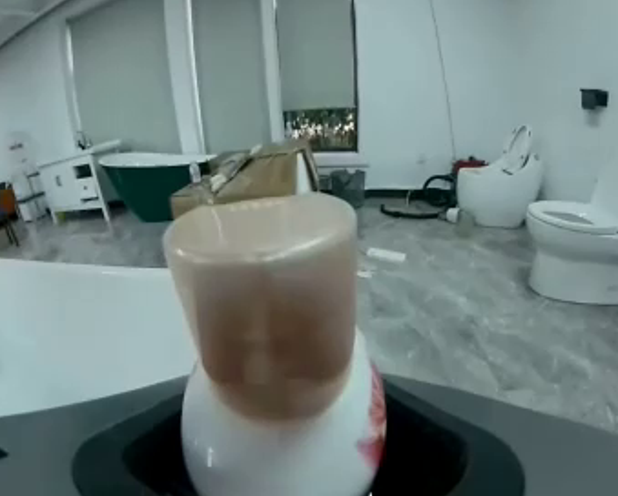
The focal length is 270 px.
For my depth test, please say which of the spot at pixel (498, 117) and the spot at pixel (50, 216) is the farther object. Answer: The spot at pixel (50, 216)
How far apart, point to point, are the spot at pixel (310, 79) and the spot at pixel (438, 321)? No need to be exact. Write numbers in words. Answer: Two hundred fifty-six centimetres
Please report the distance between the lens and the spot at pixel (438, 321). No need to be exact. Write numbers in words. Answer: One hundred fourteen centimetres
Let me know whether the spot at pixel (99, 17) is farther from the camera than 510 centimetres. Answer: No
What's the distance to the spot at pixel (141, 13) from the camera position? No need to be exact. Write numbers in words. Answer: Two hundred eighteen centimetres
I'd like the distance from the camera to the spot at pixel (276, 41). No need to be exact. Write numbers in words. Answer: Two hundred thirty-nine centimetres
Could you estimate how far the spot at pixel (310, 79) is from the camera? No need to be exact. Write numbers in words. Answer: Two hundred fifty-six centimetres
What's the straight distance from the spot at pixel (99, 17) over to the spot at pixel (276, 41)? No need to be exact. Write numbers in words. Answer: Two hundred twenty-six centimetres
